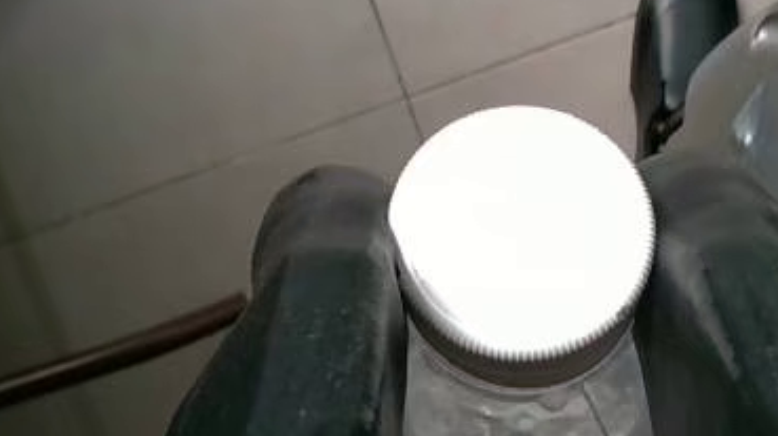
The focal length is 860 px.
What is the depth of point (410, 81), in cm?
64.7
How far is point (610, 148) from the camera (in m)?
0.090
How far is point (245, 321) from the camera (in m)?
0.069
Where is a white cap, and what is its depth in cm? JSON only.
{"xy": [521, 220], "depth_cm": 8.7}
